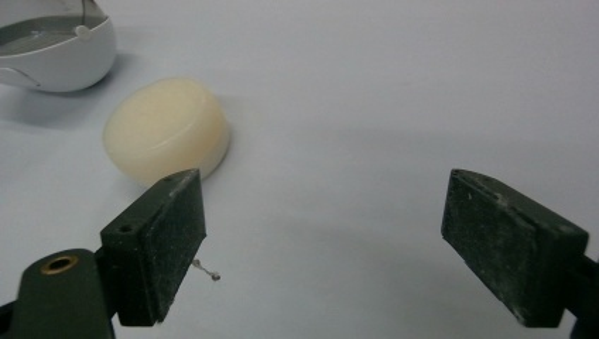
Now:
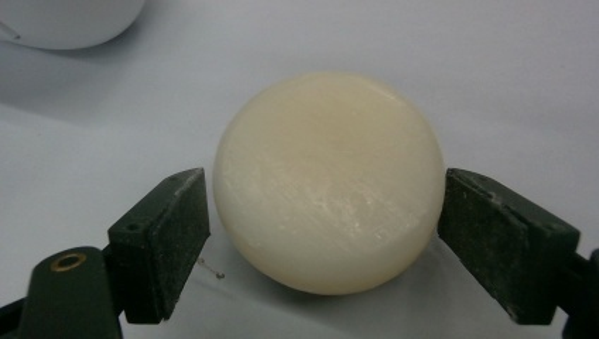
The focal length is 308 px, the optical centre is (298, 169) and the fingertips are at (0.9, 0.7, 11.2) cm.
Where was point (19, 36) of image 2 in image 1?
[39, 84]
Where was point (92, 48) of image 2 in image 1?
[82, 91]
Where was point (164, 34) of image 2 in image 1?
[124, 78]
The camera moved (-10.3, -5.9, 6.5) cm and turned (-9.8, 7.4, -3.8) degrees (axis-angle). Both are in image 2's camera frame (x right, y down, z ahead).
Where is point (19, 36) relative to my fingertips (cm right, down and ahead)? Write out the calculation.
Same point in image 1: (39, 84)
Lens distortion: small
Without the rotation = (39, 84) rotated by (9.8, -7.4, 3.8) degrees = (-53, -16)
Shift in x = -53 − 19 = -72 px
Pixels from centre = -53 − 298 = -351 px
Depth = (focal length × move right − pixels from centre × move ahead) ÷ shift = (308 × (-10.3) − (-351) × 6.5) ÷ (-72) = (-3172.4 − (-2281.5)) ÷ (-72) = -890.9 ÷ (-72) = 12.4 cm
Right of the camera = (x − centre x) × depth ÷ focal length = (19 − 298) × 12.4 ÷ 308 = -11.2 cm
Down from the camera = (y − centre y) × depth ÷ focal length = (36 − 169) × 12.4 ÷ 308 = -5.4 cm
Offset = (right, down, depth) − fingertips = (-11.2, -5.4, 12.4) − (0.9, 0.7, 11.2) = (-12.1, -6.1, 1.2) cm
If I closed now, would that point be between the fingertips? no
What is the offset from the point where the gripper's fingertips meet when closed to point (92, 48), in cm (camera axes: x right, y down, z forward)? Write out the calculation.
Same point in image 1: (82, 91)
Lens distortion: small
Without the rotation = (82, 91) rotated by (9.8, -7.4, 3.8) degrees = (6, 0)
Shift in x = 6 − 92 = -86 px
Pixels from centre = 6 − 298 = -292 px
Depth = (focal length × move right − pixels from centre × move ahead) ÷ shift = (308 × (-10.3) − (-292) × 6.5) ÷ (-86) = (-3172.4 − (-1898)) ÷ (-86) = -1274.4 ÷ (-86) = 14.8 cm
Right of the camera = (x − centre x) × depth ÷ focal length = (92 − 298) × 14.8 ÷ 308 = -9.9 cm
Down from the camera = (y − centre y) × depth ÷ focal length = (48 − 169) × 14.8 ÷ 308 = -5.8 cm
Offset = (right, down, depth) − fingertips = (-9.9, -5.8, 14.8) − (0.9, 0.7, 11.2) = (-10.8, -6.5, 3.6) cm
If I closed now, would that point be between the fingertips? no
